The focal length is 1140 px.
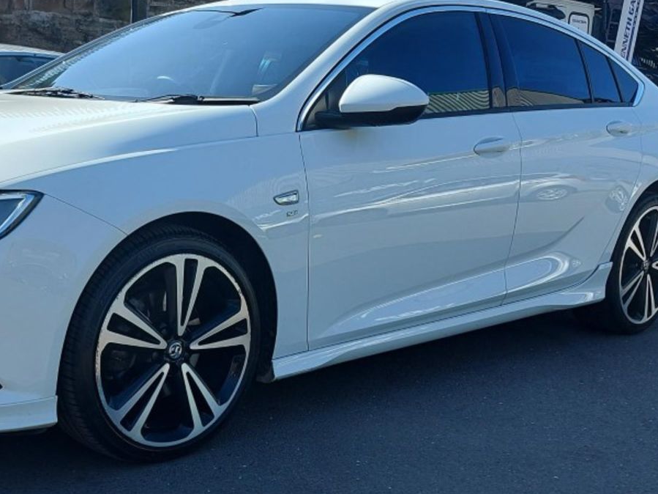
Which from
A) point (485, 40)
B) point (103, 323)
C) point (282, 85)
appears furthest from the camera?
point (485, 40)

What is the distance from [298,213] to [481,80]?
144 cm

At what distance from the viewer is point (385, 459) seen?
164 inches

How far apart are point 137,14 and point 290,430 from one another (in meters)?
14.8

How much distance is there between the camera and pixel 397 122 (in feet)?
14.7

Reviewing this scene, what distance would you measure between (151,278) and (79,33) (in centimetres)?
1521

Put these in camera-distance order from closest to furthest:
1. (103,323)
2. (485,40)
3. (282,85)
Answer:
(103,323), (282,85), (485,40)

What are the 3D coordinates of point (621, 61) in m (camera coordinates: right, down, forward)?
(1.56, -0.98, 6.33)

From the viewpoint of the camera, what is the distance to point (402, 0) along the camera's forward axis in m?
5.00

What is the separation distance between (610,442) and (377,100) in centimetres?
166

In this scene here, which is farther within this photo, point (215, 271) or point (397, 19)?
point (397, 19)

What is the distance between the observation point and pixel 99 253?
11.6 feet

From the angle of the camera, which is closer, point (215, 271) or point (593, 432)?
point (215, 271)

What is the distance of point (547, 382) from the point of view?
539 cm

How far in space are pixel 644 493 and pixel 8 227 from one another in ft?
7.77

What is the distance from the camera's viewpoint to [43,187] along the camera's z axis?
344 cm

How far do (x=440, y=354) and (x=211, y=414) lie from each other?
1950mm

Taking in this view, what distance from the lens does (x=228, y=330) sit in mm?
4052

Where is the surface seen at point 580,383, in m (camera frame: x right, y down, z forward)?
(1.18, 0.65, 5.43)

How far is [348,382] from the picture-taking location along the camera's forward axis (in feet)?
16.7

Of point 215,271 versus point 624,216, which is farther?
point 624,216

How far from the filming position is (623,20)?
1757 centimetres

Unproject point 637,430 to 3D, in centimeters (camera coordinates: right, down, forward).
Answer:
(127, 76, 477)
